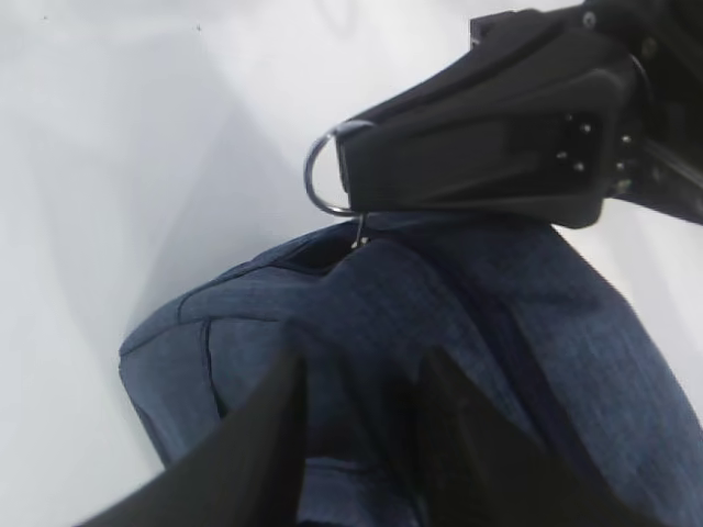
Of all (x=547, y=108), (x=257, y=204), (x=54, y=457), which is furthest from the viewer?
(x=257, y=204)

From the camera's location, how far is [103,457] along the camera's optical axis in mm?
244

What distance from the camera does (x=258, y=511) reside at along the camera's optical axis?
0.07 m

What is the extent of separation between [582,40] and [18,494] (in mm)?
268

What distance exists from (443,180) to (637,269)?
367mm

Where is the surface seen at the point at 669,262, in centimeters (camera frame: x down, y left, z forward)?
(1.5, -27.4, 46.9)

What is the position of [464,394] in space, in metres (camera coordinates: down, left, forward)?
(0.026, -0.020, 0.096)

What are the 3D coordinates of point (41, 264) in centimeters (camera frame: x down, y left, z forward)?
(0.8, 13.9, 24.4)

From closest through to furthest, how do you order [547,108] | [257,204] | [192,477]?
[192,477], [547,108], [257,204]

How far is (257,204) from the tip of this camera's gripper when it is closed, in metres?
0.19

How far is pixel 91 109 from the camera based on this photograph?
265mm

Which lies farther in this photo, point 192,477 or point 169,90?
point 169,90

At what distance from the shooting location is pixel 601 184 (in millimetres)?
145

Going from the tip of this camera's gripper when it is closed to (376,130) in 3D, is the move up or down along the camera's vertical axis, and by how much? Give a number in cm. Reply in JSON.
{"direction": "up", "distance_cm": 6.3}

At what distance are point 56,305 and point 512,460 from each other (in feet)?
0.75

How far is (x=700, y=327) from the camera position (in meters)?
0.48

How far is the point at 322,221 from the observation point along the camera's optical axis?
314mm

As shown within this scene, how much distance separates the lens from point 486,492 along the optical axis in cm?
6.9

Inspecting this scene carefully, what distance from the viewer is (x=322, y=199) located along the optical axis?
31.4 cm

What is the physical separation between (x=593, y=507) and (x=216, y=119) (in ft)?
0.89

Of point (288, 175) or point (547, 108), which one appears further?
point (288, 175)

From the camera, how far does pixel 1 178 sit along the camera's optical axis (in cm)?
24.2

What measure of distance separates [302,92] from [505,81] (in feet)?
0.65

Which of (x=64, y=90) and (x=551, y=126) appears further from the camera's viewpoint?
(x=64, y=90)

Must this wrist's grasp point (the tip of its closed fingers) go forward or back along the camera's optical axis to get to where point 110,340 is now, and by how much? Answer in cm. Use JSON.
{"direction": "forward", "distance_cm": 13.2}

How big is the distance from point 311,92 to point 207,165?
8.2 centimetres

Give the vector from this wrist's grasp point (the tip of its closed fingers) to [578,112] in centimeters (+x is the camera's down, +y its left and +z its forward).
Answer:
(-6.5, -5.5, 1.7)
